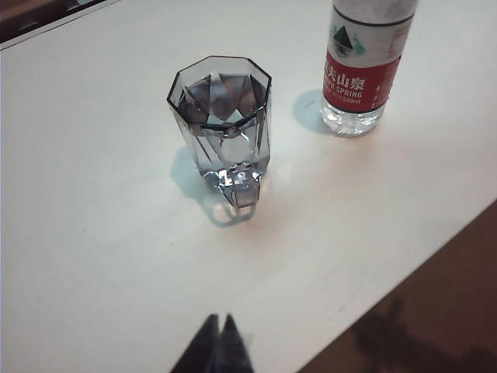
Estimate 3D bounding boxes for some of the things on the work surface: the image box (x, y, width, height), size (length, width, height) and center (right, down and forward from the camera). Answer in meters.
clear drinking glass: [167, 56, 104, 151], [0.079, 0.078, 0.102], [-0.016, -0.044, 0.308] m

